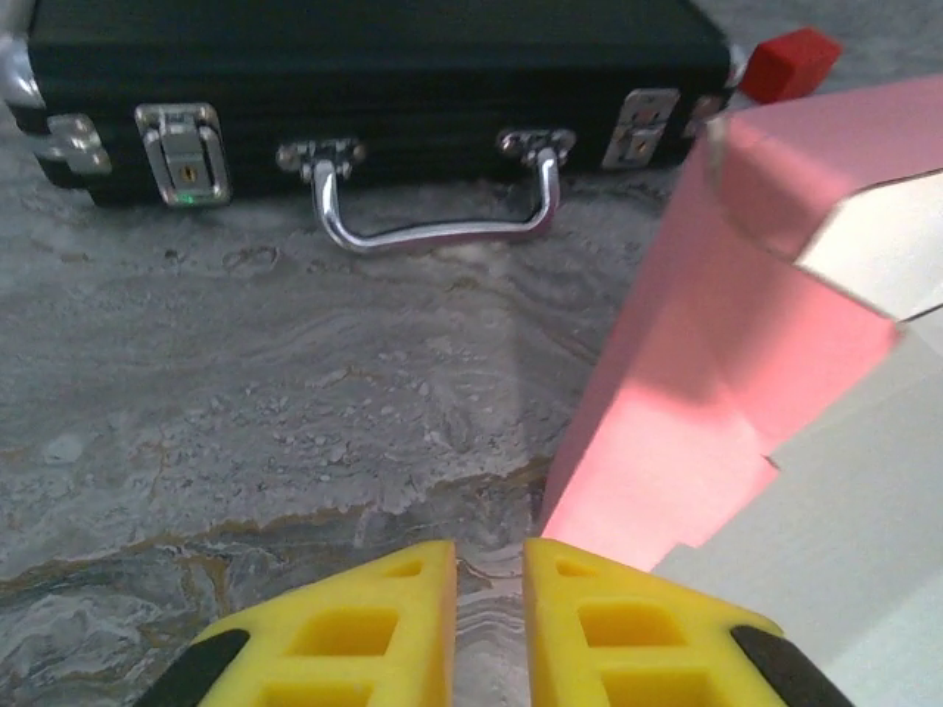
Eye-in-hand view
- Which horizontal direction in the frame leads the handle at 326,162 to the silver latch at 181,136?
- Left
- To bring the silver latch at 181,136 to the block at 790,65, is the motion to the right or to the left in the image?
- Right
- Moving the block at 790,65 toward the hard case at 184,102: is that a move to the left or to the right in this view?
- Left
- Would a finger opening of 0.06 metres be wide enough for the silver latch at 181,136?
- Yes
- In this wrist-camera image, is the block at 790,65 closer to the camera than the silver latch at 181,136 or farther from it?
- Farther
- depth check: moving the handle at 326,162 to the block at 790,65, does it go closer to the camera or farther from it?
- Farther
